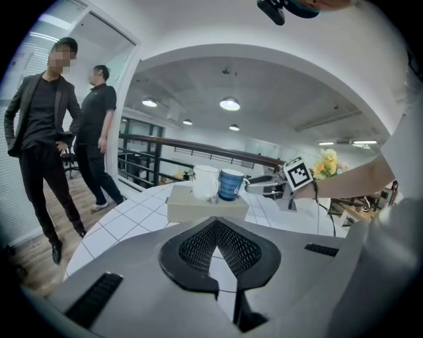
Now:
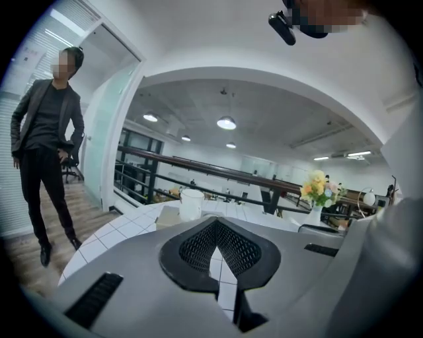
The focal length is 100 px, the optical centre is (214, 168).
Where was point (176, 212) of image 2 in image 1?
[187, 191]
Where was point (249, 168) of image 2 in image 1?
[253, 150]
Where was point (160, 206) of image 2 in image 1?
[169, 187]
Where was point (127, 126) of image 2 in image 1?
[126, 114]
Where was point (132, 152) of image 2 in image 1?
[134, 138]
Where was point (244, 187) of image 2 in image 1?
[248, 170]
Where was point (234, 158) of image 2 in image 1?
[237, 141]
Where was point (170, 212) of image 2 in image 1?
[181, 192]
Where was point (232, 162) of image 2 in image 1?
[236, 145]
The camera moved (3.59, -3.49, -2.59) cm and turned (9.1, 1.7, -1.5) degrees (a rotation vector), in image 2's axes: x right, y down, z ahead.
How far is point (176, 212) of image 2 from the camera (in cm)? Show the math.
Same point in image 1: (187, 191)
Lens distortion: small
With the camera's turn undone = (187, 191) rotated by (-9.1, -1.7, 1.5) degrees = (181, 208)
Shift in x = 181 - 176 = 5 px, too small to triangulate
Depth: about 32.1 cm
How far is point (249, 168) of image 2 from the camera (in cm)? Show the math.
Same point in image 1: (253, 150)
Lens distortion: small
With the camera's turn undone = (253, 150) rotated by (-9.1, -1.7, 1.5) degrees = (249, 167)
Shift in y = 167 - 168 = -1 px, too small to triangulate
Depth: about 619.0 cm
